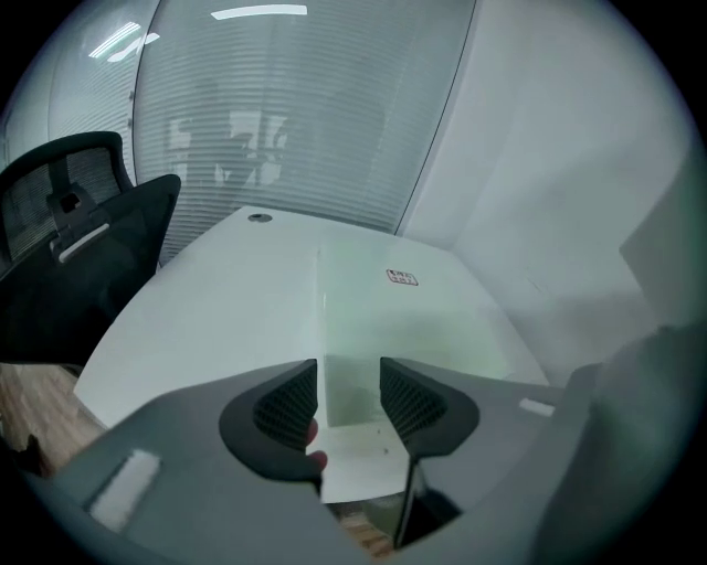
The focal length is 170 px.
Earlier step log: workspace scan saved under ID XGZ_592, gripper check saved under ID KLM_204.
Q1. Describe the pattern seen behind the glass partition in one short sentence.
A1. Narrow horizontal slats of closed blinds form fine stripes behind the glass.

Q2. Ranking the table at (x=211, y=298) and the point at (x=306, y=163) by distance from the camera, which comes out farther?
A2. the point at (x=306, y=163)

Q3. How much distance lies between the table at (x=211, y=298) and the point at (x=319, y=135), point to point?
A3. 49.5 centimetres

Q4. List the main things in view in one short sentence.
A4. A white table with a pale green translucent sheet on it, a black chair, a glass partition with blinds, a white wall, a wood-look floor and the gripper are in view.

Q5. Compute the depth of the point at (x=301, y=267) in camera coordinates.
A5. 30.9 centimetres

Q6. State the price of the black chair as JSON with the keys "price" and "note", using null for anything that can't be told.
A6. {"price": null, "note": "The photo doesn't show what the chair costs."}

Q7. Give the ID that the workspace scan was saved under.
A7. XGZ_592

